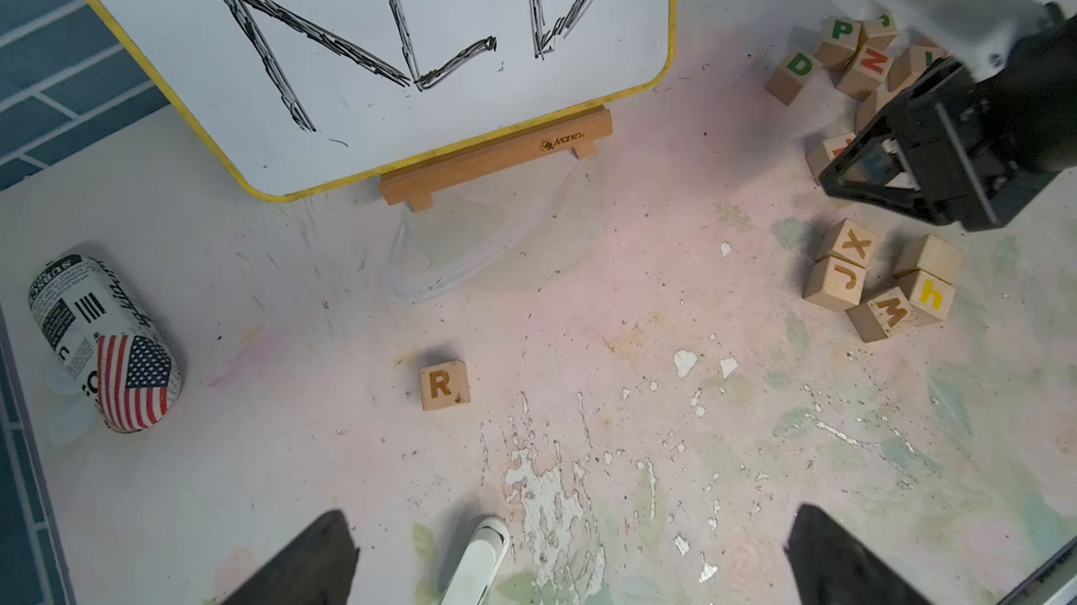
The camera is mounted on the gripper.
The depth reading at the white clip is thirty centimetres.
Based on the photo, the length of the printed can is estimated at sixteen centimetres.
